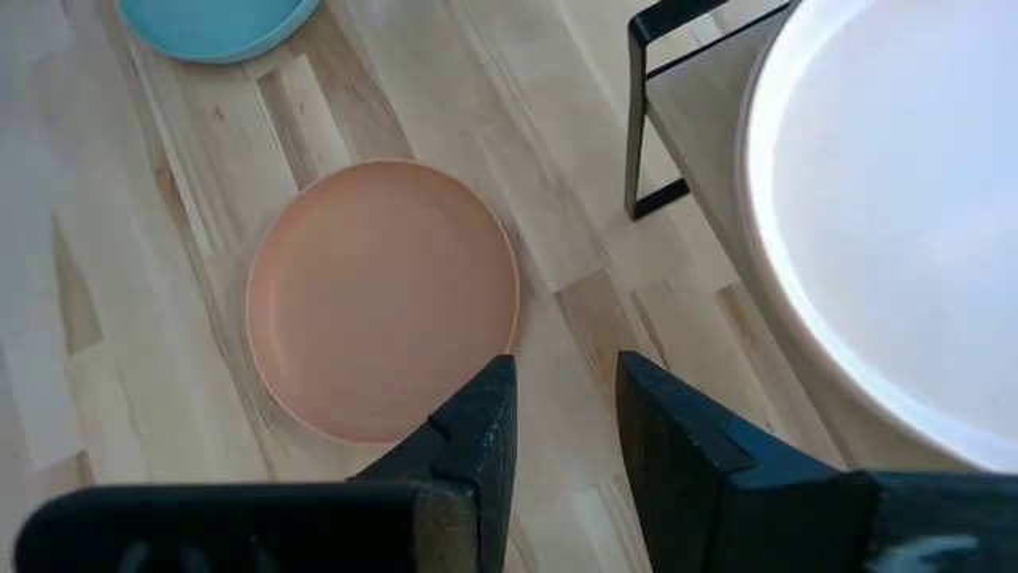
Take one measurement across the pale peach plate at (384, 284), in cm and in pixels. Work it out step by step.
Real size ≈ 19.4 cm
Edges: (267, 386), (485, 205)
Apparent size = √((485 − 267)² + (386 − 205)²) = 283 px
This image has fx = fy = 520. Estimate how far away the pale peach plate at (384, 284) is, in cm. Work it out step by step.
Depth = focal length × real size / apparent size = 520 × 19.4 / 283 = 35.6 cm
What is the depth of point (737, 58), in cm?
19.2
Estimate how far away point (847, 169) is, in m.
0.180
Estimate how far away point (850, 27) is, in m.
0.184
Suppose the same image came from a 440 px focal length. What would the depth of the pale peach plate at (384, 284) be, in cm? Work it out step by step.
Depth = focal length × real size / apparent size = 440 × 19.4 / 283 = 30.2 cm
